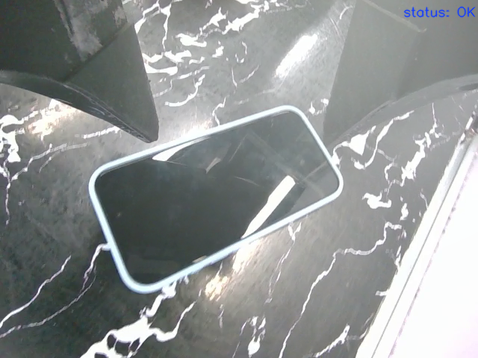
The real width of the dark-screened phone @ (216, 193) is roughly 7.4 centimetres.
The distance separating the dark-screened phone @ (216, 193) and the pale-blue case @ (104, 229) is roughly 6.4 centimetres.
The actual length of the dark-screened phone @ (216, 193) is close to 15.3 centimetres.
